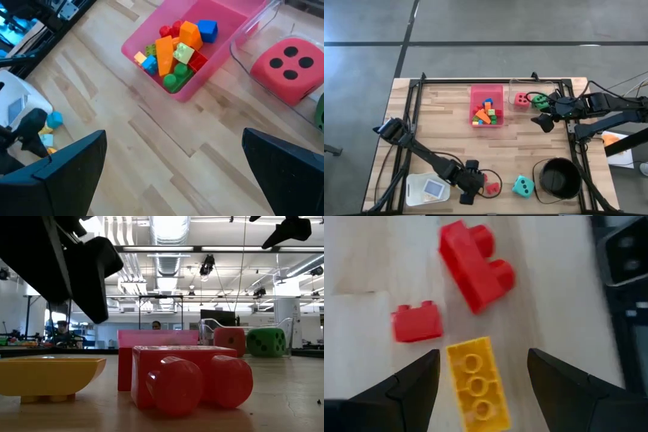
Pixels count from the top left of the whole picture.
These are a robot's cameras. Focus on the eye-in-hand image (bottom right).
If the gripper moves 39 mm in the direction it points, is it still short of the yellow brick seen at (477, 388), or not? no
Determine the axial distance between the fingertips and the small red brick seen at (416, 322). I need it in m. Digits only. 0.026
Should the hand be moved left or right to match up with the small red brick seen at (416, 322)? left
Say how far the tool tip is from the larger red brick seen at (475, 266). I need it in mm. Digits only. 65
